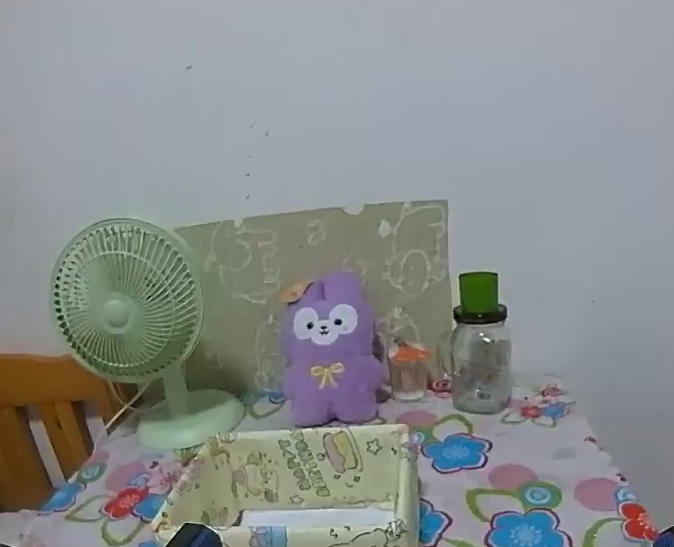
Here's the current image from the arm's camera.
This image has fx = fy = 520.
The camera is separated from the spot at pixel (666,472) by 779 millimetres.
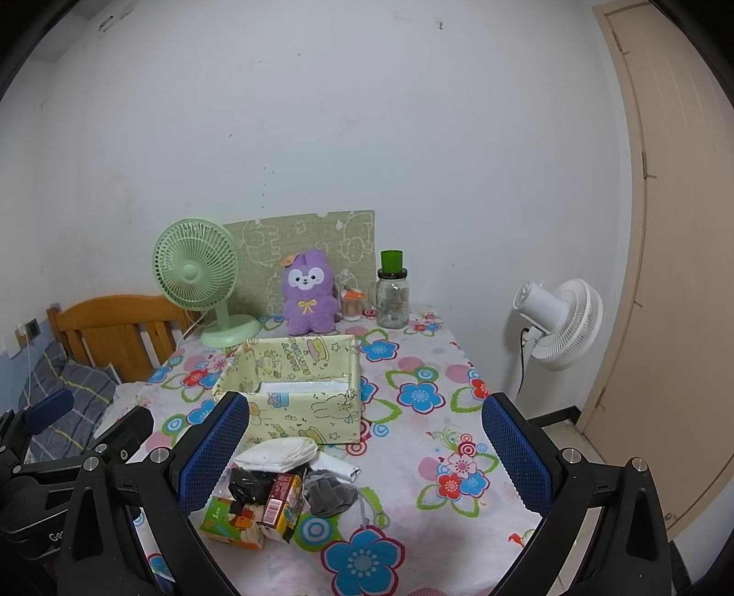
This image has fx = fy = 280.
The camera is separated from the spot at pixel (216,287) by 558 millimetres.
